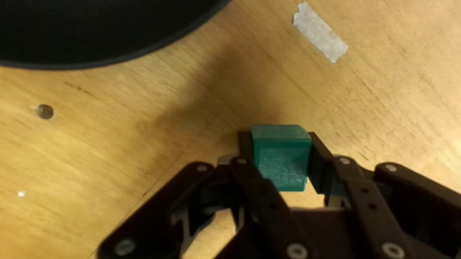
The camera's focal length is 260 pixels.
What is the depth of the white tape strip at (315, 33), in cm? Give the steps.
True size ≈ 1.4 cm
Endpoints: (309, 40), (327, 23)
Size in pixels = √((327 − 309)² + (40 − 23)²) = 25 px
Distance from the camera = focal length × true size / size in pixels = 260 × 1.4 / 25 = 14.6 cm
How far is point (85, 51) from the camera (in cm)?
10.8
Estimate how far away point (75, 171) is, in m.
0.176
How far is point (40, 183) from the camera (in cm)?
17.7
